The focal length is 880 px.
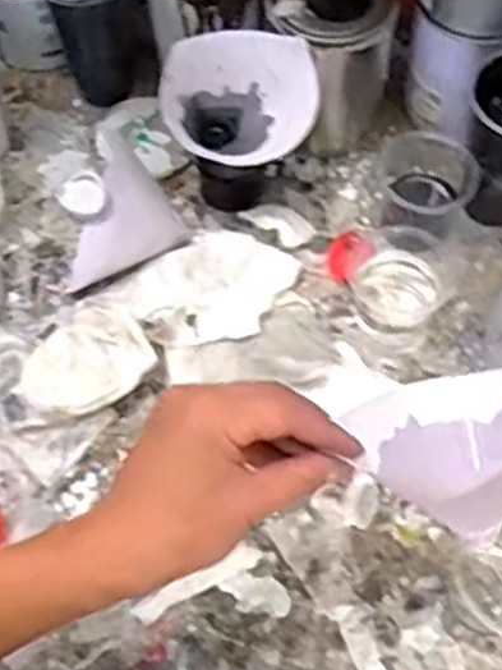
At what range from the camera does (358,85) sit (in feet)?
2.382

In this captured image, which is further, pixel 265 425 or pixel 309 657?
pixel 309 657

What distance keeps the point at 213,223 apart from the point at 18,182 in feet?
0.588

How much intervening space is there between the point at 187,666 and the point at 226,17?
1.626 feet

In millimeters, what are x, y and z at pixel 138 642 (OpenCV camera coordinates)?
(-75, 203, 596)

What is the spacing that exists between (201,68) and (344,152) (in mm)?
164

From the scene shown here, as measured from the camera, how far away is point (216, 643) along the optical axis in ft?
1.959

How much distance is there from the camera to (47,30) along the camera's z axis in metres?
0.779

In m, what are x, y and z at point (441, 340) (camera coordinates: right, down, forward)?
(0.150, 0.004, 0.695)

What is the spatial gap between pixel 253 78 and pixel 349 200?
0.443 feet

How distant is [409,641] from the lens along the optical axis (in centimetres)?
59.8

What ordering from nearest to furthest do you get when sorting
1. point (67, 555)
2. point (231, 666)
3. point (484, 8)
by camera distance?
point (67, 555) → point (231, 666) → point (484, 8)

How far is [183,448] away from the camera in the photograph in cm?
39.6

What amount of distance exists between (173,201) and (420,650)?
40.0 centimetres

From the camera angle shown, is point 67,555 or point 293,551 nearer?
point 67,555

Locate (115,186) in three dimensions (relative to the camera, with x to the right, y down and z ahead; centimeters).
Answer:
(-11.4, -12.6, 74.1)

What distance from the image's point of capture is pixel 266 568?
2.012ft

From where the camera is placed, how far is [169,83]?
65.9 centimetres

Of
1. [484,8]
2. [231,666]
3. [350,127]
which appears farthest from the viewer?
[350,127]

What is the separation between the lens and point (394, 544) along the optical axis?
0.621 m

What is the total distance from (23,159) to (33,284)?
0.444 feet

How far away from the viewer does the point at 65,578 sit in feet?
1.265

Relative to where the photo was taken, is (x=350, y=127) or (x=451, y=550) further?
(x=350, y=127)
